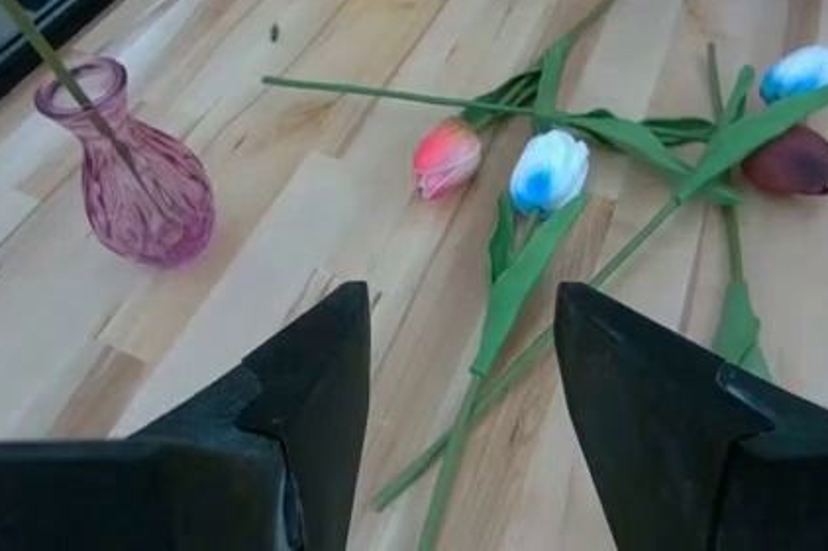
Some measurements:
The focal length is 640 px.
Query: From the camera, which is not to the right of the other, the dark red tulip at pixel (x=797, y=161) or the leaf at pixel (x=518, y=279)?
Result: The leaf.
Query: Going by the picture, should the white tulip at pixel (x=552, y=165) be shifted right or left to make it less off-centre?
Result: Left.
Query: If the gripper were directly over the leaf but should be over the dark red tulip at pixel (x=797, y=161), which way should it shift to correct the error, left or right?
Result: Right.
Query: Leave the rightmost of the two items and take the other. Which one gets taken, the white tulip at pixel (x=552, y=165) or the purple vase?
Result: The purple vase.
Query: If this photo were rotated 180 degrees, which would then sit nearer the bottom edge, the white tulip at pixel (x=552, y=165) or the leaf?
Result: The white tulip.
